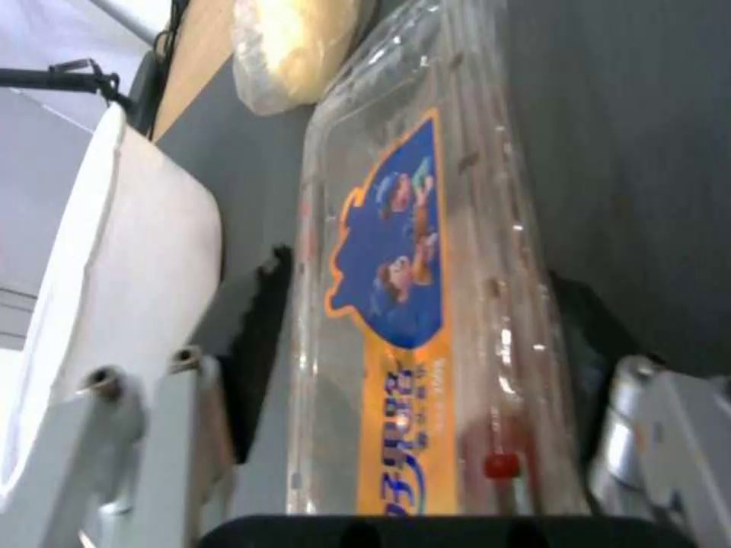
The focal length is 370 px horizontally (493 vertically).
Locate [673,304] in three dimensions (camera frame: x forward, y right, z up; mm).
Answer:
(105, 88, -7)

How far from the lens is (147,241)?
25.2 cm

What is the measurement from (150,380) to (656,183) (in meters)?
0.285

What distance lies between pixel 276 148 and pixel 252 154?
3.8cm

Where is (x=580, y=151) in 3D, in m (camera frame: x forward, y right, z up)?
(0.131, 0.076, 0.033)

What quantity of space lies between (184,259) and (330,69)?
0.150m

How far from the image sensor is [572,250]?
126mm

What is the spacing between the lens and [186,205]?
29.1cm

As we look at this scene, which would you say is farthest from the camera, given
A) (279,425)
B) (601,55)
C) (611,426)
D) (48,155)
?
(48,155)

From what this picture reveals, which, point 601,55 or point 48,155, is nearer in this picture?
point 601,55

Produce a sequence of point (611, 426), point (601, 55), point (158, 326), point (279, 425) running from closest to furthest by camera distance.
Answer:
point (611, 426) < point (601, 55) < point (279, 425) < point (158, 326)

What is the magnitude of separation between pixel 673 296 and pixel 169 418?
13.2cm

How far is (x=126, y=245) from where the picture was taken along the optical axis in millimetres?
238

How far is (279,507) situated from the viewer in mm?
195

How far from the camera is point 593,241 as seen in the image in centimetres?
12.2

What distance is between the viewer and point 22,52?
2.637 ft

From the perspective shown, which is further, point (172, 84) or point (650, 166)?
point (172, 84)

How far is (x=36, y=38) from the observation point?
0.782 m

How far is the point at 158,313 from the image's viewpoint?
25.3cm

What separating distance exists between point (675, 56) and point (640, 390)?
8.8 centimetres

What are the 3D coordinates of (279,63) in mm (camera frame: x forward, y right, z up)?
(231, -54, 98)

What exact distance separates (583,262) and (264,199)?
0.713 ft

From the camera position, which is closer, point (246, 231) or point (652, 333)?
point (652, 333)
